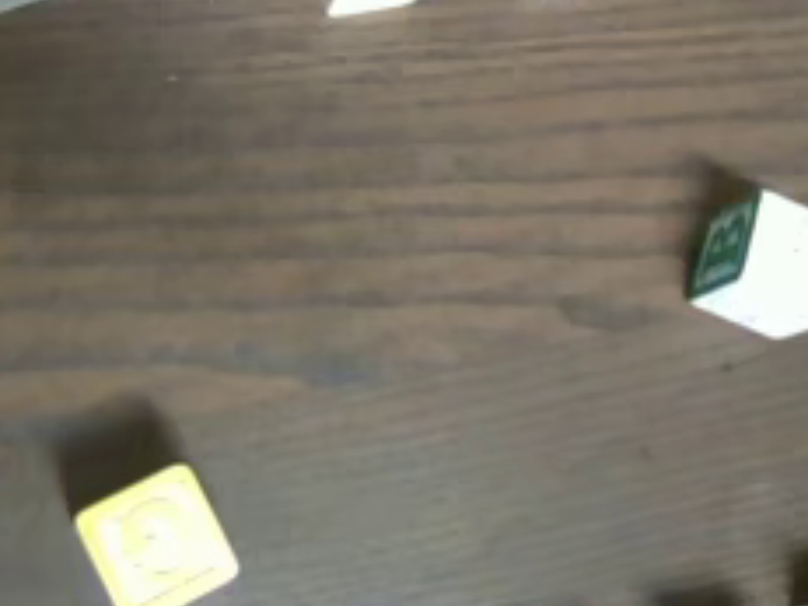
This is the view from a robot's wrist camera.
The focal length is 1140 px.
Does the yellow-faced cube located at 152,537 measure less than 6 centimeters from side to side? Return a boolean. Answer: true
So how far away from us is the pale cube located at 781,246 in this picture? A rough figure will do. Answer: about 12 inches
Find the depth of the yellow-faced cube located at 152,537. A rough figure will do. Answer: about 11 inches
